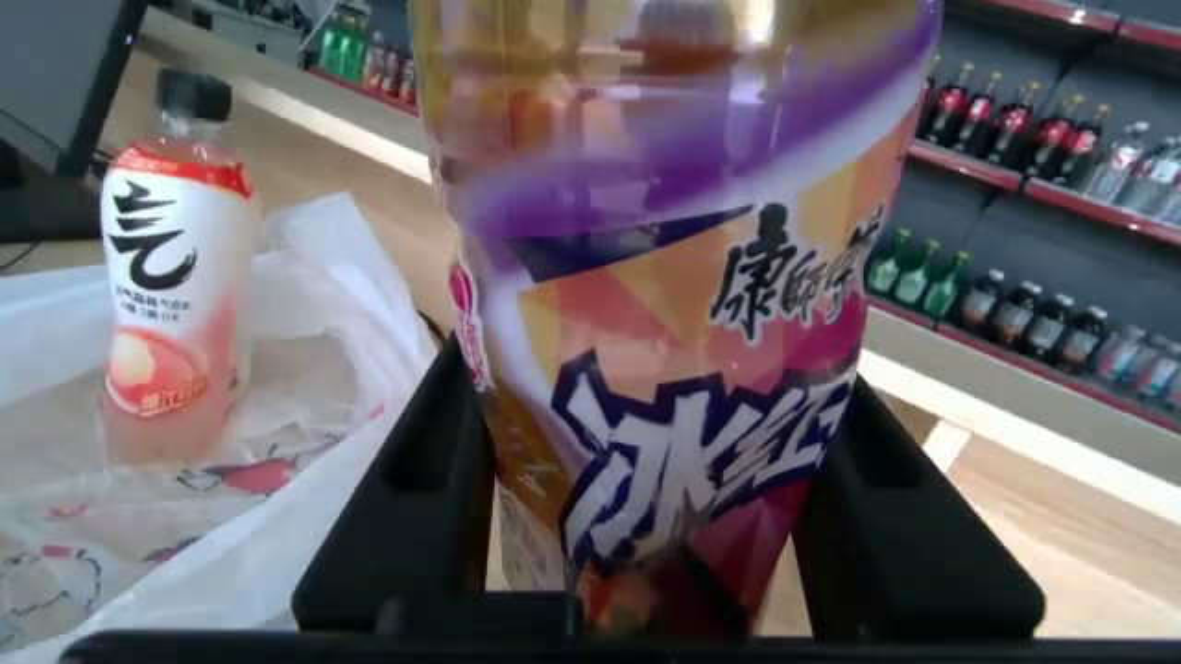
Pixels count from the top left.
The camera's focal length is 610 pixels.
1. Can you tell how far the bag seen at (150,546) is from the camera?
28.0 centimetres.
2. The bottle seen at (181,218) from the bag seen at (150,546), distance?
15.3 centimetres.
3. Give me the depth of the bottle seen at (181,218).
27.0 centimetres.
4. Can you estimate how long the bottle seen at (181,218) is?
20.0 centimetres.
